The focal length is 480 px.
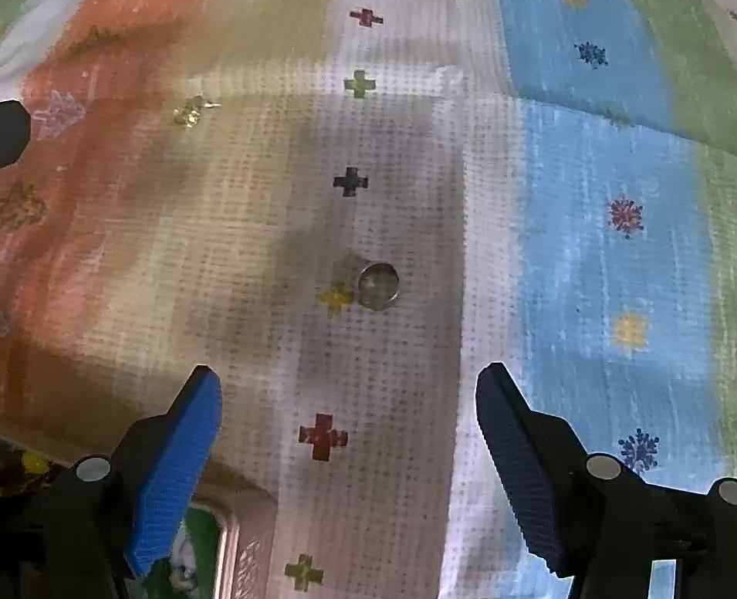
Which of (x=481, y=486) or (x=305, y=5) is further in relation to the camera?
(x=305, y=5)

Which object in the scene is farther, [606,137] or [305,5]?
[305,5]

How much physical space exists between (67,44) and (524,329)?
0.341 m

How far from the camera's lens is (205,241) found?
8.32 inches

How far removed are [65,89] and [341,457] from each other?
273 mm

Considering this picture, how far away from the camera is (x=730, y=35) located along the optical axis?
0.263m

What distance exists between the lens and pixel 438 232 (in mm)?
208

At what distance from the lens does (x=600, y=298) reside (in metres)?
0.203

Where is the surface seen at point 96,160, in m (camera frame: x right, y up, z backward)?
(-0.151, 0.074, -0.223)

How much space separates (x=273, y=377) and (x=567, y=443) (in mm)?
133

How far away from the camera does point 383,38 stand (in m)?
0.239

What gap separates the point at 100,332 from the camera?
0.197 metres

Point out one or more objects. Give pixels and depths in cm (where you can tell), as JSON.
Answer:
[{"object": "gold ring", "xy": [194, 111]}, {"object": "cloth", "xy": [575, 11], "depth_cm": 25.6}, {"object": "silvery ring", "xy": [376, 285]}]

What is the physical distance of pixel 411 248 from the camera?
0.206m

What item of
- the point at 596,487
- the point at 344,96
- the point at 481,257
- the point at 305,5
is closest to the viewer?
the point at 596,487

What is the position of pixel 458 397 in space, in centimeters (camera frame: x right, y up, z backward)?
(3.6, -4.0, -18.7)

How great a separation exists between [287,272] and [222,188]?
0.182 feet

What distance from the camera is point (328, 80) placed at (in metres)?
0.231
